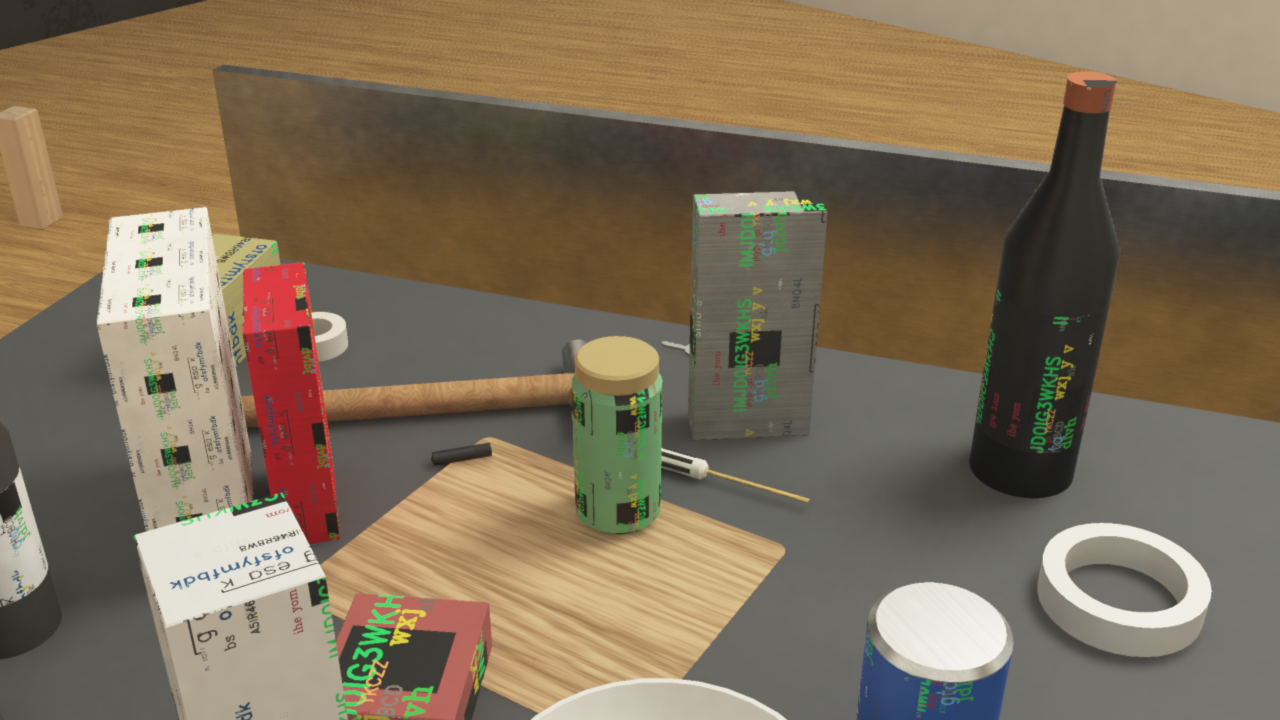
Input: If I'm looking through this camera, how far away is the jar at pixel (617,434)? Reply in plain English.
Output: Somewhere near 34.2 inches.
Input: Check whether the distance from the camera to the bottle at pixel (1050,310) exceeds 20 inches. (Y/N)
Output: Y
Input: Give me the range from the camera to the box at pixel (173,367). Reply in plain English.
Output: Estimated at 31.2 inches.
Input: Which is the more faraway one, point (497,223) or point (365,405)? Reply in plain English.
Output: Looks like point (497,223).
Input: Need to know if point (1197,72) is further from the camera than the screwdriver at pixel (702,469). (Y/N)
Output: Y
